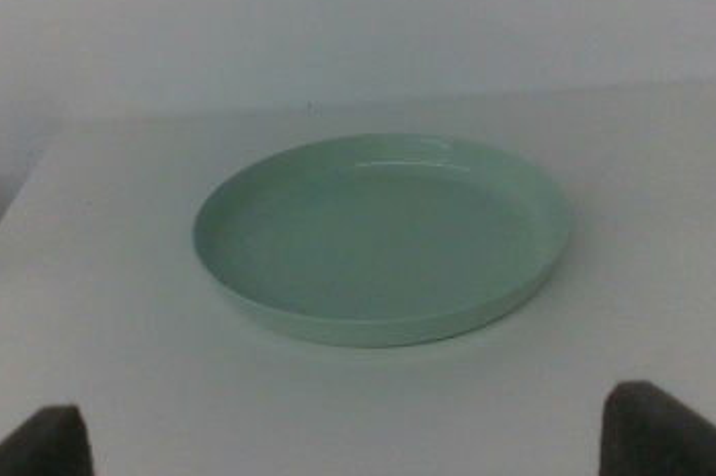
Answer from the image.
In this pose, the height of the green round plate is 1.9 centimetres.
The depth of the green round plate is 48.4 centimetres.
